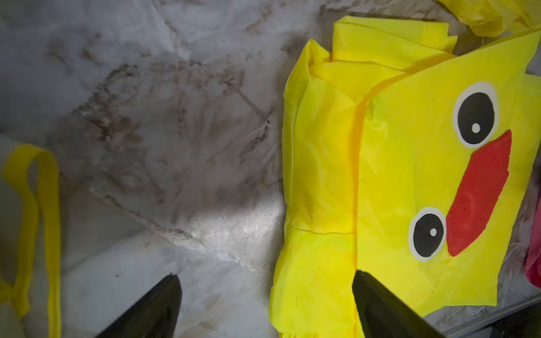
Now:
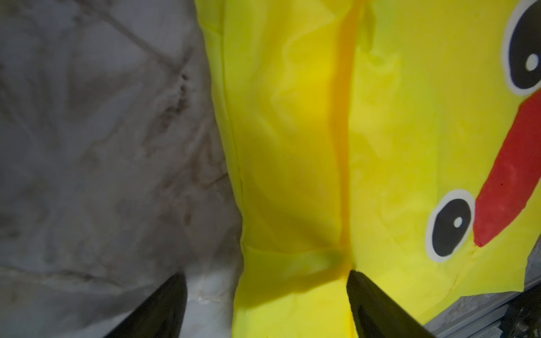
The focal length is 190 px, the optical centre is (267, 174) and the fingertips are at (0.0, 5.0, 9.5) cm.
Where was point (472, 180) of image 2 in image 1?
[441, 202]
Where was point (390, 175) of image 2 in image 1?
[383, 191]
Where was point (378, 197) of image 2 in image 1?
[375, 201]
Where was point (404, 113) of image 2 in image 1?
[391, 153]
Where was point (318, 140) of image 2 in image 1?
[340, 163]
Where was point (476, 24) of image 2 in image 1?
[434, 105]
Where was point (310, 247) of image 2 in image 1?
[332, 231]
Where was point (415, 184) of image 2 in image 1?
[399, 197]
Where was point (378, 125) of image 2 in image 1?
[375, 157]
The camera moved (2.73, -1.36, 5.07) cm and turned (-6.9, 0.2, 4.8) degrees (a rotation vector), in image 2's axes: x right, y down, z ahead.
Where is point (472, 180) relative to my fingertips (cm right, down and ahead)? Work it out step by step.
Same point in image 1: (441, 202)
Lens distortion: small
Corrected for the turn = (441, 202) rotated by (6.9, -0.2, -4.8) degrees = (440, 164)
Shift in x = 440 − 472 = -32 px
Pixels from centre = 440 − 267 = 173 px
Depth = (focal length × move right − pixels from centre × move ahead) ÷ shift = (190 × 2.73 − 173 × 5.07) ÷ (-32) = (518.7 − 877.11) ÷ (-32) = -358.41 ÷ (-32) = 11.2 cm
Right of the camera = (x − centre x) × depth ÷ focal length = (472 − 267) × 11.2 ÷ 190 = 12.1 cm
Down from the camera = (y − centre y) × depth ÷ focal length = (180 − 174) × 11.2 ÷ 190 = 0.4 cm
Offset = (right, down, depth) − fingertips = (12.1, 0.4, 11.2) − (0.0, 5.0, 9.5) = (12.1, -4.6, 1.7) cm
Between the fingers? no
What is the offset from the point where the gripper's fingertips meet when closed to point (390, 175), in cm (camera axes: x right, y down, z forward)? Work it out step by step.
Same point in image 1: (383, 191)
Lens distortion: small, but non-square pixels can throw off triangulation
Estimated depth ≈ 9.4 cm
Right of the camera = (x − centre x) × depth ÷ focal length = (390 − 267) × 9.4 ÷ 190 = 6.1 cm
Down from the camera = (y − centre y) × depth ÷ focal length = (175 − 174) × 9.4 ÷ 190 = 0.0 cm
Offset = (right, down, depth) − fingertips = (6.1, 0.0, 9.4) − (0.0, 5.0, 9.5) = (6.1, -5.0, -0.1) cm
Between the fingers? no
